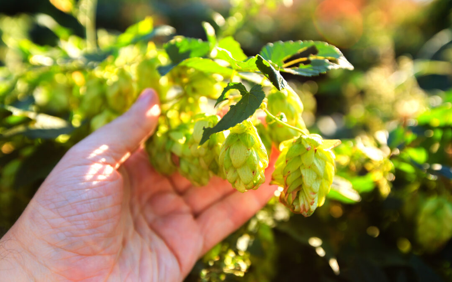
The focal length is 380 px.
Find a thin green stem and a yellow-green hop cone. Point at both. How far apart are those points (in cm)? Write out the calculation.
Thin green stem: pixel (284, 123), depth ≈ 21.9 cm
Yellow-green hop cone: pixel (304, 173), depth ≈ 21.1 cm
Difference across the image ≈ 3.0 cm
Depth difference = 21.9 − 21.1 = 0.8 cm
Total distance = √(difference across the image² + depth difference²) = √(3.0² + 0.8²) = 3.1 cm
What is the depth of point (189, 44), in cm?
25.4
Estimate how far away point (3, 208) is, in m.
0.31
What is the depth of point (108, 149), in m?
0.27
